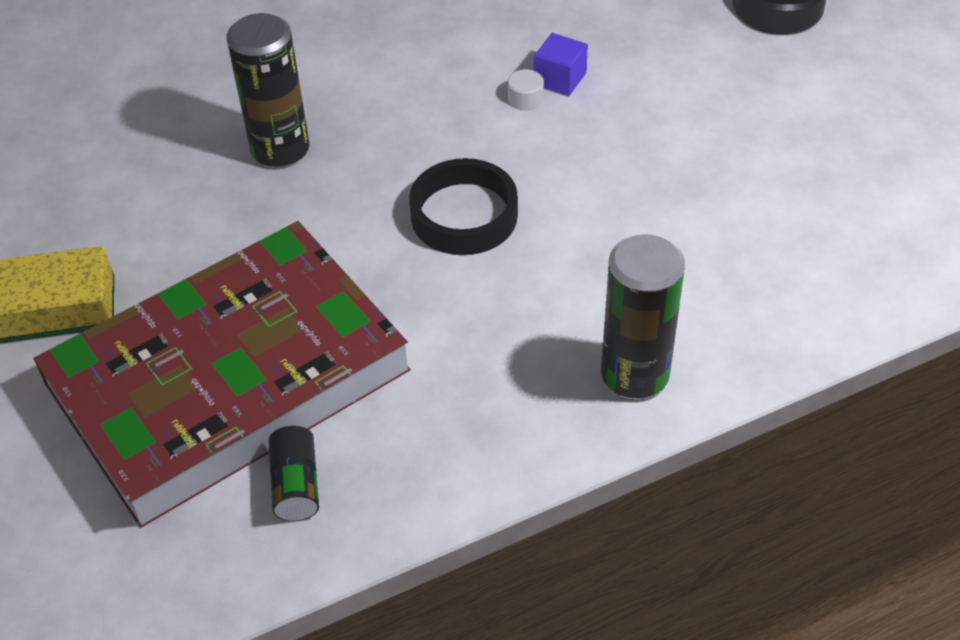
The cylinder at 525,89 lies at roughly 1.226 m from the camera.
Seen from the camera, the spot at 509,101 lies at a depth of 1.245 m.
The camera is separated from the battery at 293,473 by 0.956 m.
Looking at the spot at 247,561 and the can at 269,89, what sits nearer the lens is the spot at 247,561.
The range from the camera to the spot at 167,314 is 1.049 m.
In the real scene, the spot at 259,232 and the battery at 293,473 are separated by 0.273 m, point to point.
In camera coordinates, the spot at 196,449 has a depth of 0.968 m.
